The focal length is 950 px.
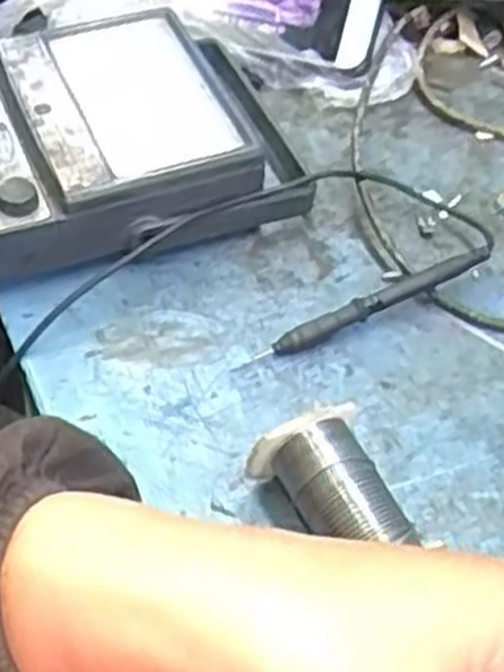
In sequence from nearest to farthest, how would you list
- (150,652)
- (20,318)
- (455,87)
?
1. (150,652)
2. (20,318)
3. (455,87)

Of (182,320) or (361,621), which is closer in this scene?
(361,621)

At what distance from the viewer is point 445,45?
52.2cm

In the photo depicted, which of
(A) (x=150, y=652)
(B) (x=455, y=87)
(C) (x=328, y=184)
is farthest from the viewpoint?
(B) (x=455, y=87)

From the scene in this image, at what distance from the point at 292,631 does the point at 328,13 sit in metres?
0.365

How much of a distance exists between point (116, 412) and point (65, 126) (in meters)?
0.125

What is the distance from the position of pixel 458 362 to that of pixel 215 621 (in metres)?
0.203

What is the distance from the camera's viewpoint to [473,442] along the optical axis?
1.188 ft

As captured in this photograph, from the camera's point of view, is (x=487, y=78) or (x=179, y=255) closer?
(x=179, y=255)

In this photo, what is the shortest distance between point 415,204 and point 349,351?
0.315ft

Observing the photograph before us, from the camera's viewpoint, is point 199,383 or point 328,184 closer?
point 199,383

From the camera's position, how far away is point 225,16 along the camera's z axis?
0.506 meters

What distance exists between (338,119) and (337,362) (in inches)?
6.21

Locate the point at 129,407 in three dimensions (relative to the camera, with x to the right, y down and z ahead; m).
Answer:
(-0.048, 0.028, 0.368)

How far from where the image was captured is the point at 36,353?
0.381 meters

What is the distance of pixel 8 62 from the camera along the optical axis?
1.403 ft

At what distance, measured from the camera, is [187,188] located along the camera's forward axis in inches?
15.66

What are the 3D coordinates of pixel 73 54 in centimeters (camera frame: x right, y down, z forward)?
(-8.5, -13.3, 45.8)

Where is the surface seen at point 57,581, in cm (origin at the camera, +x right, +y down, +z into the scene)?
(-4.7, 5.9, 22.5)

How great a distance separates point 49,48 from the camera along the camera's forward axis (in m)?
0.450

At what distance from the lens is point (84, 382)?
376 millimetres

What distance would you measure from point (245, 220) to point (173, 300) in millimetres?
50

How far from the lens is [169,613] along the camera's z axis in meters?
0.217
